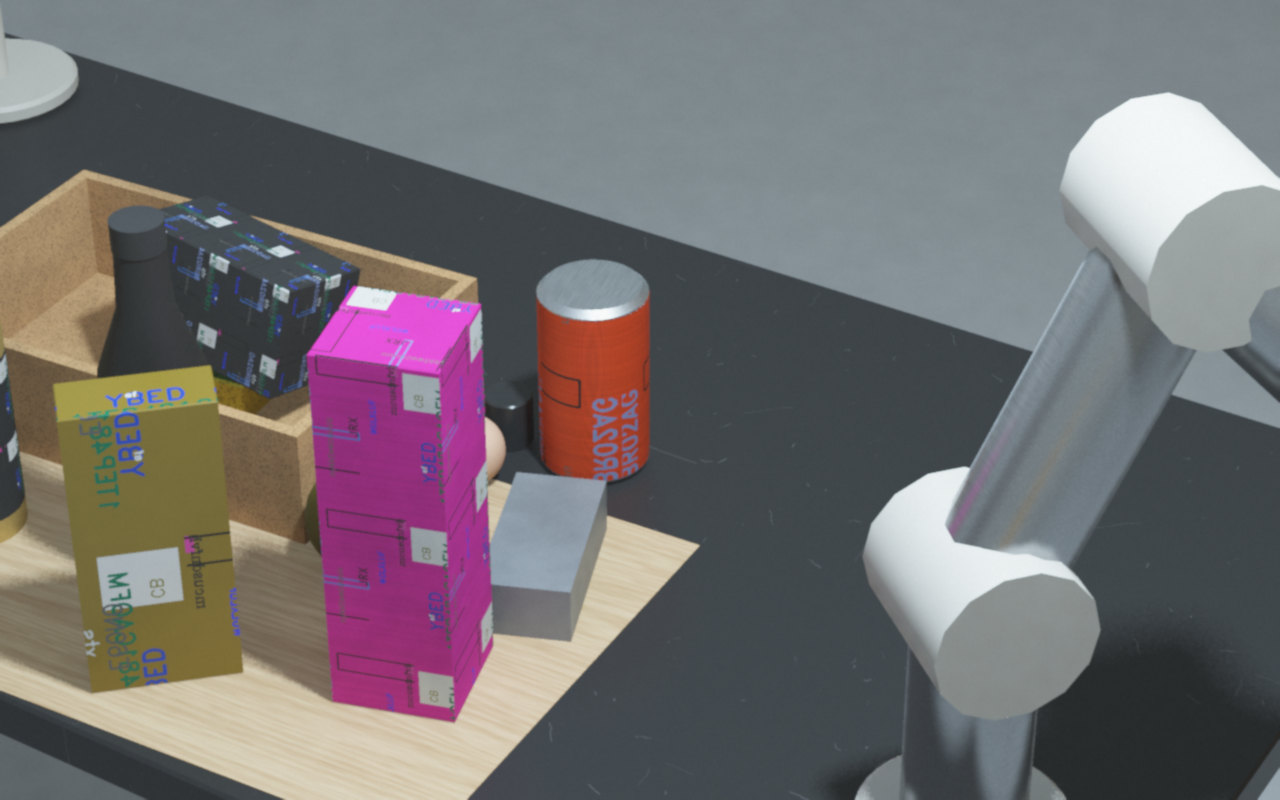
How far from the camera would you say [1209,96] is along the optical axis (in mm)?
3549

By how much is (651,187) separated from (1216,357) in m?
0.682

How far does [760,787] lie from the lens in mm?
1555

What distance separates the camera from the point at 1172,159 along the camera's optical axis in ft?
4.280

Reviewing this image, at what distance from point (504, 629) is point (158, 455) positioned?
230mm

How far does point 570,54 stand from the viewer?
11.966 ft

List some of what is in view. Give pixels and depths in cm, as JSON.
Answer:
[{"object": "box", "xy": [403, 500], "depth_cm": 152.7}, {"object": "block", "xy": [545, 554], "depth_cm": 167.0}]

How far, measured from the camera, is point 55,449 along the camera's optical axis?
1.802 meters

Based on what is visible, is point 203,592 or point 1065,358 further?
point 203,592

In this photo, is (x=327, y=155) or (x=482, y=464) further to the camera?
(x=327, y=155)

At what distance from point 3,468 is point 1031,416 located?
65.4 centimetres

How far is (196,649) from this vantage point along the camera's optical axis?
5.316 ft

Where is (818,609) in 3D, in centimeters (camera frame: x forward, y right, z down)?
(168.4, 10.1, 11.8)

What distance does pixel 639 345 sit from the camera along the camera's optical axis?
1.747 meters

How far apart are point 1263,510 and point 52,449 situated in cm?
72.4

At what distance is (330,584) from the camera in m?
1.570

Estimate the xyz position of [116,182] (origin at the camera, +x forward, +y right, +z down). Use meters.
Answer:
(1.948, -0.341, -0.142)

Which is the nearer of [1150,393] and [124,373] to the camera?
[1150,393]
